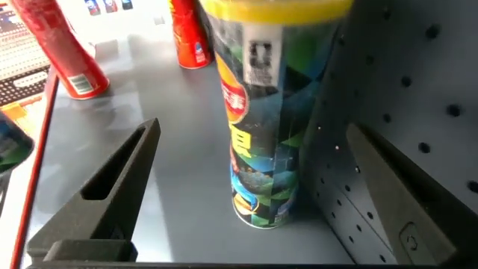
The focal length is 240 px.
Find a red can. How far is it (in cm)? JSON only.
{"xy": [85, 81], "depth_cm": 38.3}
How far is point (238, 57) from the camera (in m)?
0.11
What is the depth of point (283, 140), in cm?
14.7
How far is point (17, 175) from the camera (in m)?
0.31
